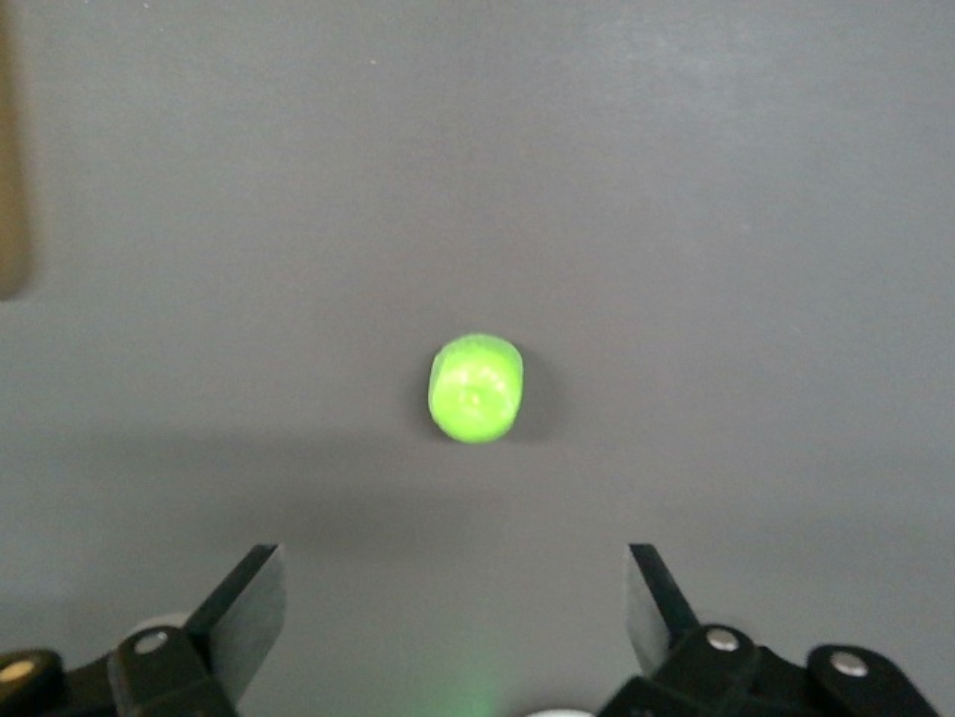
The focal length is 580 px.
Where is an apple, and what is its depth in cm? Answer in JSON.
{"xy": [478, 389], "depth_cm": 38.6}
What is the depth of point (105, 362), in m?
0.45
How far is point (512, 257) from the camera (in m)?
0.43
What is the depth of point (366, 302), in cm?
43.6
